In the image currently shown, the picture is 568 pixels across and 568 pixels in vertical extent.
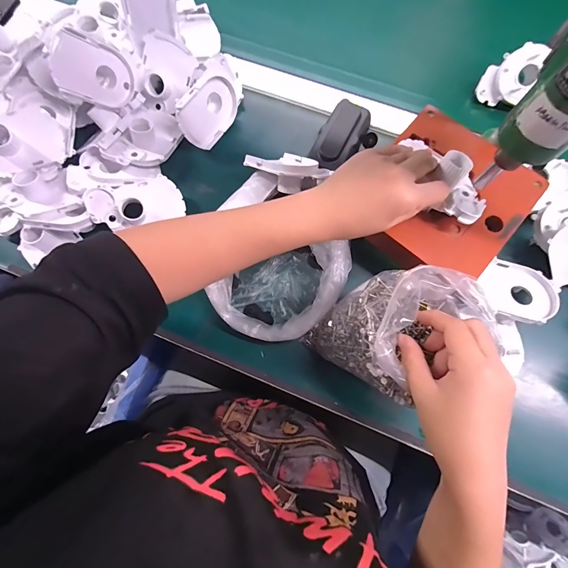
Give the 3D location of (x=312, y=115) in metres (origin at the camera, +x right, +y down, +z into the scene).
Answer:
(0.038, -0.222, 0.437)

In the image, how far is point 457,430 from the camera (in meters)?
0.227

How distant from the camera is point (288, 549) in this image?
0.195 m

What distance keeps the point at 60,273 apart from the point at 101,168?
0.213m

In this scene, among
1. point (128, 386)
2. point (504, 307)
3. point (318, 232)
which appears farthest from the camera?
point (128, 386)

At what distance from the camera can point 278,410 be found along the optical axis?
0.415 metres

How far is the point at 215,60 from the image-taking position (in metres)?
0.388

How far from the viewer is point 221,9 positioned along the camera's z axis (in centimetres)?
153.3

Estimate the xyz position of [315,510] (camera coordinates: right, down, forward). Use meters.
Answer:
(0.023, 0.165, 0.240)

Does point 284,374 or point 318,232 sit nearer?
point 318,232

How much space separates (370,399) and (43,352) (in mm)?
297

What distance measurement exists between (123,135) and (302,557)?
0.448m

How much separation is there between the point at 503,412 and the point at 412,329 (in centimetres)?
9.2

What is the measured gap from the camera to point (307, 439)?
349 millimetres

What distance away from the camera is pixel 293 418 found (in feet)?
1.303

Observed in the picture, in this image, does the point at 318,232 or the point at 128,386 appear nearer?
the point at 318,232

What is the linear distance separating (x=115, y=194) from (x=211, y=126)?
0.148 meters

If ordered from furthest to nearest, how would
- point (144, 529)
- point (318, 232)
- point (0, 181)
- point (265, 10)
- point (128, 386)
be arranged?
1. point (265, 10)
2. point (128, 386)
3. point (0, 181)
4. point (318, 232)
5. point (144, 529)

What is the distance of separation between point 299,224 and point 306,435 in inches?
8.88

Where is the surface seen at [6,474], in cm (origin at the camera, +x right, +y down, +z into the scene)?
(-14.6, 10.1, 17.5)

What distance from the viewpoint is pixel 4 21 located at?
47.0cm

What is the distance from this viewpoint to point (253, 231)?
29.1 centimetres

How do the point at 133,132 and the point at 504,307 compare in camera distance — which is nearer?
the point at 504,307
